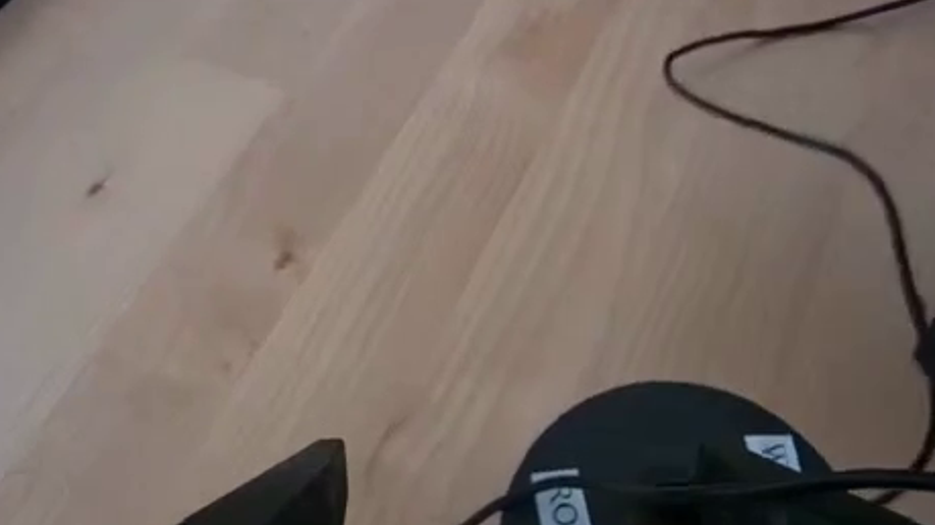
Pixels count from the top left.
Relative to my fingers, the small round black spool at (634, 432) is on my right.
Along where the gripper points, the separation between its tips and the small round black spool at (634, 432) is three centimetres.
